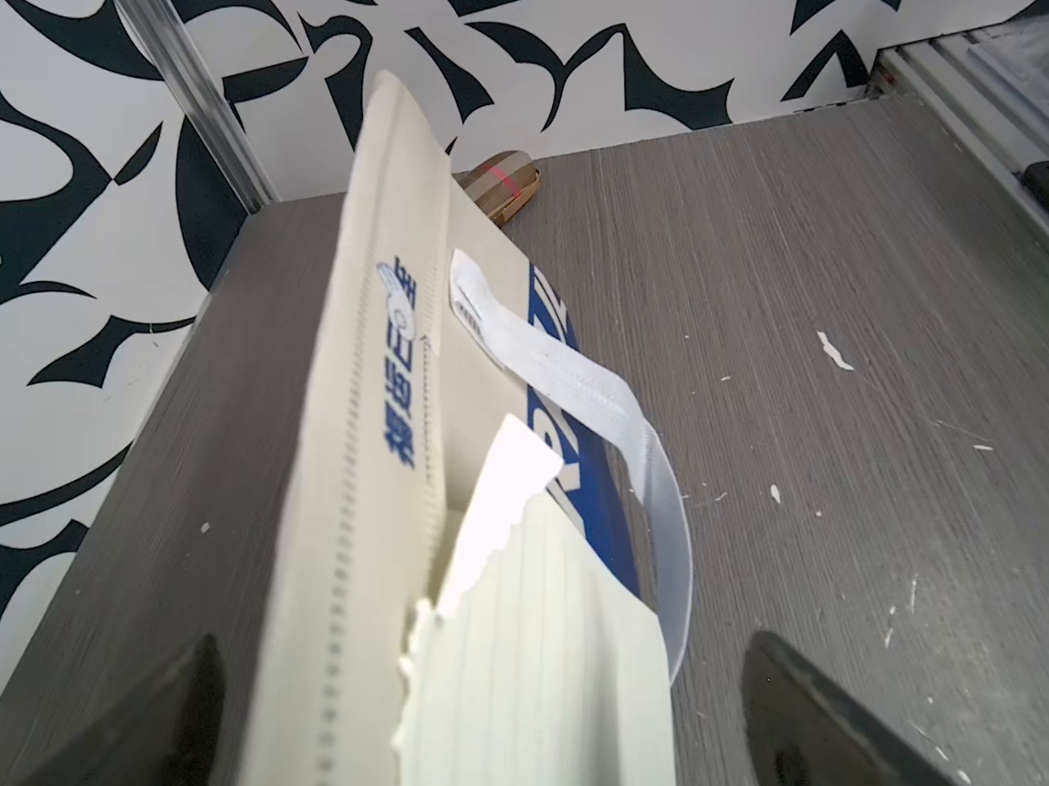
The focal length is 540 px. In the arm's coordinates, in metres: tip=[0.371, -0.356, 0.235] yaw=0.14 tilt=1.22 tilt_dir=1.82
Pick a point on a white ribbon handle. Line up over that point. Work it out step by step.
White ribbon handle: pixel (529, 357)
Where the gripper would land: (472, 664)
Gap right in the image ≈ 0.013 m
Gap up in the image ≈ 0.082 m
Image right, in the arm's axes = (cos(yaw), sin(yaw)) = (cos(0.14), sin(0.14)) = (0.990, 0.140)
Image up, in the arm's axes = (-sin(yaw), cos(yaw)) = (-0.140, 0.990)
Move = gap right · image right + gap up · image up = 0.013 · (0.990, 0.140) + 0.082 · (-0.140, 0.990) = (0.001, 0.083) m
Goal = tip + move = (0.371, -0.356) + (0.001, 0.083) = (0.372, -0.273) m
Distance to move = √(0.001² + 0.083²) = 0.083 m
Already lined up (within 0.02 m)? 0.083 ≥ 0.02, so no
